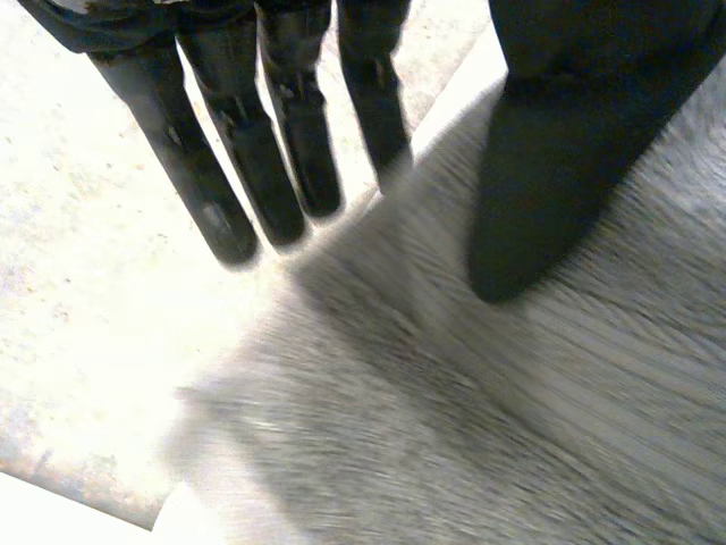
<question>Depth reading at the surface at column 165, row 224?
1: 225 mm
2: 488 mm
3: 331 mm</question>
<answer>2: 488 mm</answer>
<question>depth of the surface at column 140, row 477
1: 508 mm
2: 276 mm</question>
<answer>1: 508 mm</answer>
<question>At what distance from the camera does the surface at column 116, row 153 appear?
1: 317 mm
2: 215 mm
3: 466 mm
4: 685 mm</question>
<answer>3: 466 mm</answer>
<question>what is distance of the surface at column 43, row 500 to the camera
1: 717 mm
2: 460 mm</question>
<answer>2: 460 mm</answer>
